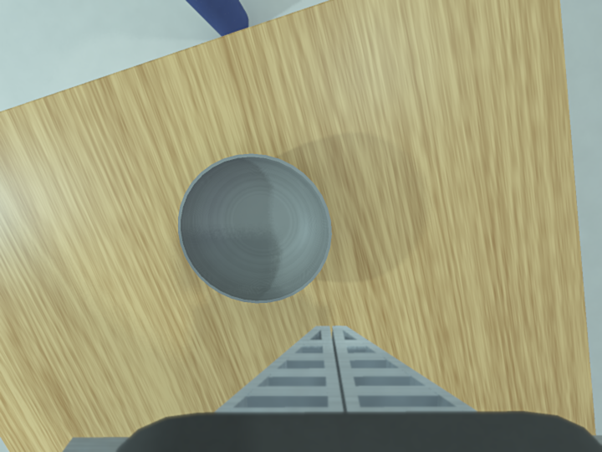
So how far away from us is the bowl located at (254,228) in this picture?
39.2 centimeters
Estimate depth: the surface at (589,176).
94.0 centimeters
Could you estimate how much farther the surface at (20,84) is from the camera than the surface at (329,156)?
58.8 centimeters
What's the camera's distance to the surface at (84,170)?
38.9 centimeters
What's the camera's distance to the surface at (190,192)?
34.1 centimeters
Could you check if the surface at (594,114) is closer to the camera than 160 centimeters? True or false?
true
